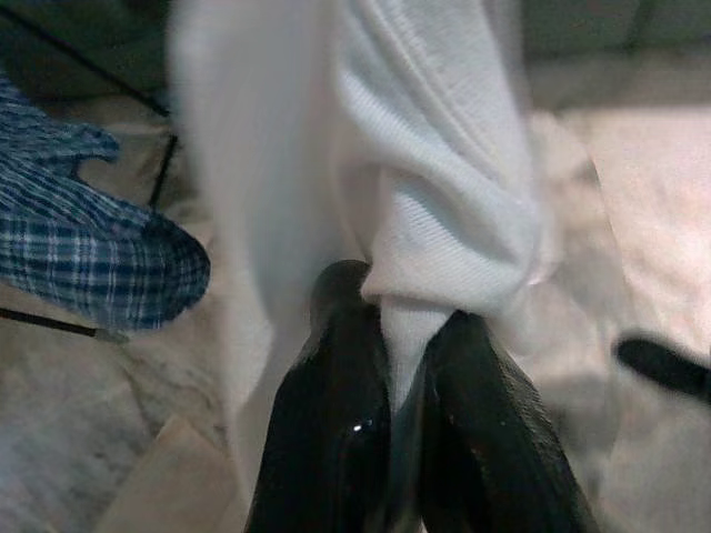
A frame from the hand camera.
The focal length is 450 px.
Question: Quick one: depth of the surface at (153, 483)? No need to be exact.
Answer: 82 cm

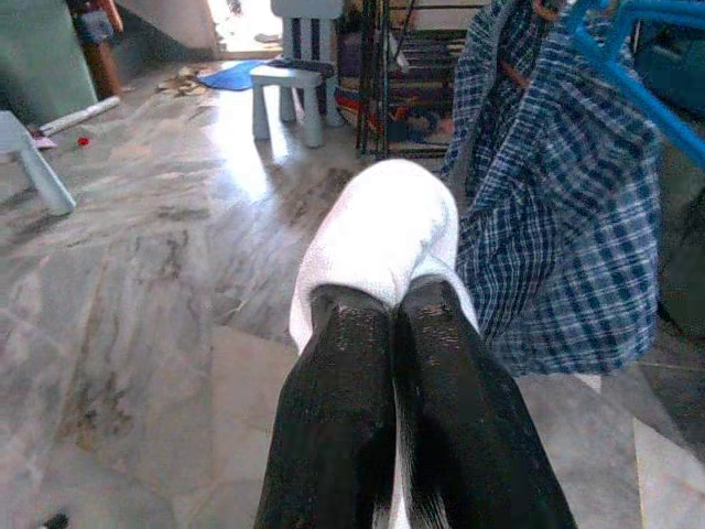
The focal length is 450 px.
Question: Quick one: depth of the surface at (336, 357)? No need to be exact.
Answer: 6 cm

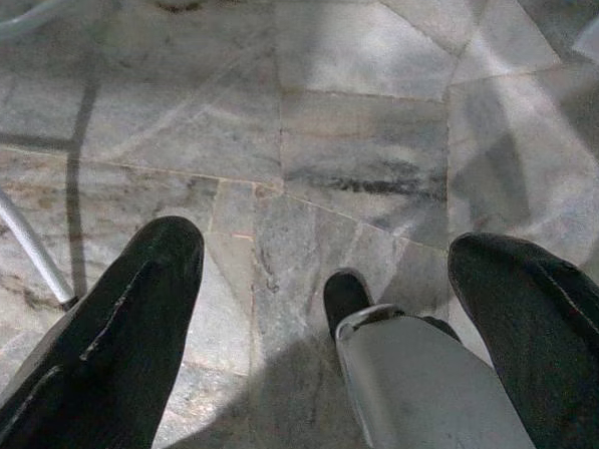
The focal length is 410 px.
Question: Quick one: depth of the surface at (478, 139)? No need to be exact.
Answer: 62 cm

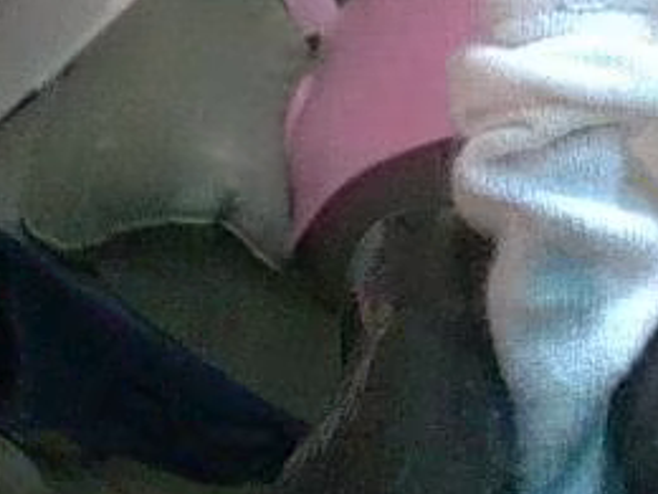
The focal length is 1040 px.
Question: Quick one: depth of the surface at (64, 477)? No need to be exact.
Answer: 109 cm

